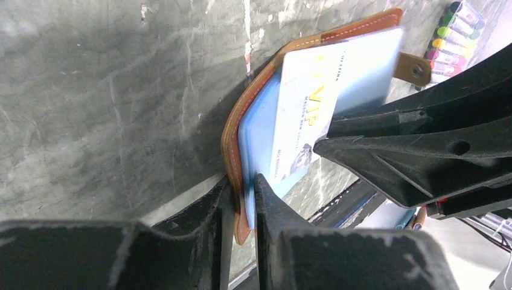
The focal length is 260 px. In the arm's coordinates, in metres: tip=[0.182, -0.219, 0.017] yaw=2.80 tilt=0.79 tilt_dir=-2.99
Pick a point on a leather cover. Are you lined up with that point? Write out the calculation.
Leather cover: pixel (384, 20)
Where the gripper would land, going straight down: (244, 177)
Error right in the picture ≈ 0.110 m
Error up in the picture ≈ 0.076 m
Picture right, in the arm's axes = (cos(yaw), sin(yaw)) = (cos(2.80), sin(2.80)) = (-0.942, 0.335)
Picture up, in the arm's axes = (-sin(yaw), cos(yaw)) = (-0.335, -0.942)
Move = error right · picture right + error up · picture up = 0.110 · (-0.942, 0.335) + 0.076 · (-0.335, -0.942) = (-0.129, -0.035) m
Target = tip + move = (0.182, -0.219) + (-0.129, -0.035) = (0.053, -0.254) m
Distance to move = √((-0.129)² + (-0.035)²) = 0.134 m
Lined up (within 0.02 m)? 0.134 ≥ 0.02, so no
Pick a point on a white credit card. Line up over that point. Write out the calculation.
White credit card: pixel (324, 69)
Where the gripper would land, going straight down: (244, 177)
Error right in the picture ≈ 0.052 m
Error up in the picture ≈ 0.054 m
Picture right, in the arm's axes = (cos(yaw), sin(yaw)) = (cos(2.80), sin(2.80)) = (-0.942, 0.335)
Picture up, in the arm's axes = (-sin(yaw), cos(yaw)) = (-0.335, -0.942)
Move = error right · picture right + error up · picture up = 0.052 · (-0.942, 0.335) + 0.054 · (-0.335, -0.942) = (-0.067, -0.033) m
Target = tip + move = (0.182, -0.219) + (-0.067, -0.033) = (0.115, -0.252) m
Distance to move = √((-0.067)² + (-0.033)²) = 0.075 m
Lined up before the move (within 0.02 m)? 0.075 ≥ 0.02, so no
